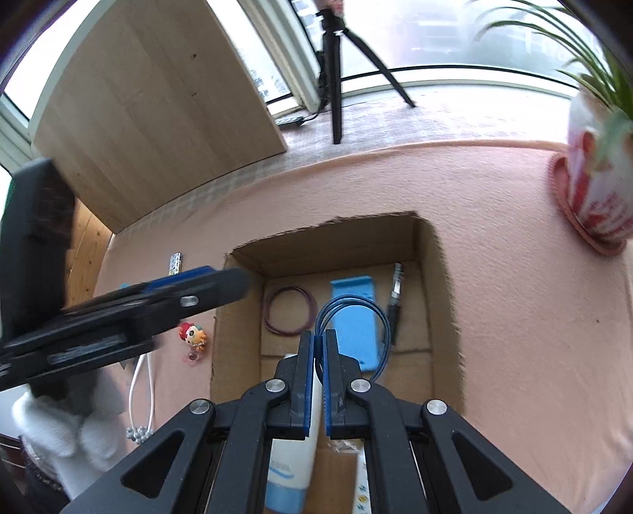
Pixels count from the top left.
The spot at (142, 342) is how far from the camera? (in meters) -> approx. 0.077 m
camera to the spot at (391, 276) longer than camera to the spot at (349, 186)? -> no
what's the real distance the spot at (135, 325) to the spot at (254, 123)
(in meters) -> approx. 0.324 m
Compared with the spot at (393, 384), is the spot at (254, 123) farther from the camera? -> yes
